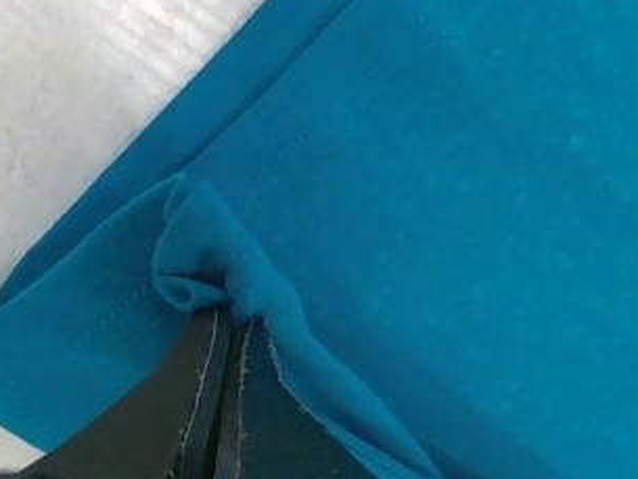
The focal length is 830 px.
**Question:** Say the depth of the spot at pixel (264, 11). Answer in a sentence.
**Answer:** The spot at pixel (264, 11) sits 18.1 cm from the camera.

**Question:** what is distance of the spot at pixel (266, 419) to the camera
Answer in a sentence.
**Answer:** The range from the camera to the spot at pixel (266, 419) is 9.4 cm.

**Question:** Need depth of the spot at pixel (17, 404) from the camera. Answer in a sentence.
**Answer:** In camera coordinates, the spot at pixel (17, 404) has a depth of 18.8 cm.

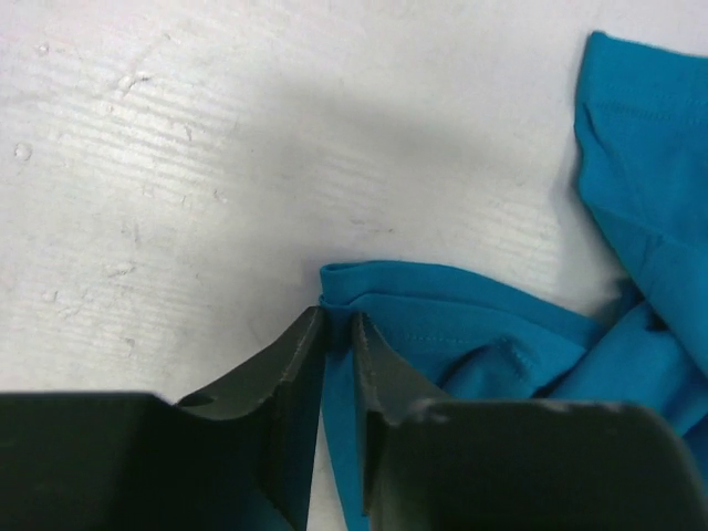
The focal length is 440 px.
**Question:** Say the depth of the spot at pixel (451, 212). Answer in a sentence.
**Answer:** The spot at pixel (451, 212) sits 15.3 cm from the camera.

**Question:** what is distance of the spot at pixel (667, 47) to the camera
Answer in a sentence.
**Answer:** The range from the camera to the spot at pixel (667, 47) is 15.4 cm.

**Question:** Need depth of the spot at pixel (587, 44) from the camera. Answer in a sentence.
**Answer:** In camera coordinates, the spot at pixel (587, 44) has a depth of 14.8 cm.

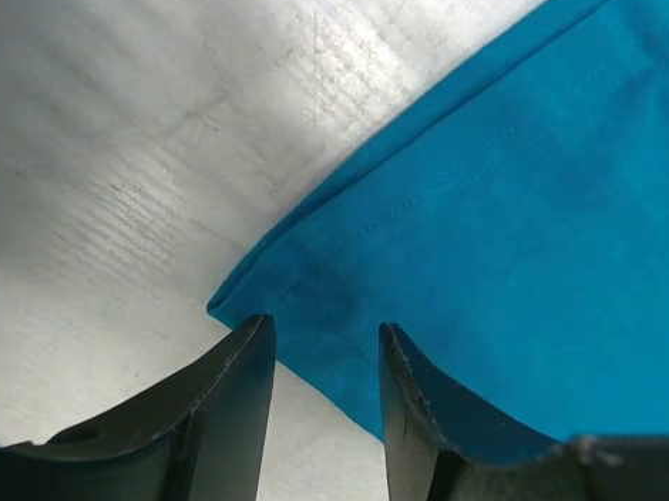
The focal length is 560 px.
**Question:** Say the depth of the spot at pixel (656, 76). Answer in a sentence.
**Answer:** The spot at pixel (656, 76) sits 15.1 cm from the camera.

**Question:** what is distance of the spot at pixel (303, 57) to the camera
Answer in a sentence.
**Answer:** The range from the camera to the spot at pixel (303, 57) is 13.8 cm.

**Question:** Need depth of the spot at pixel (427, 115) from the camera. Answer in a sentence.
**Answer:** In camera coordinates, the spot at pixel (427, 115) has a depth of 14.7 cm.

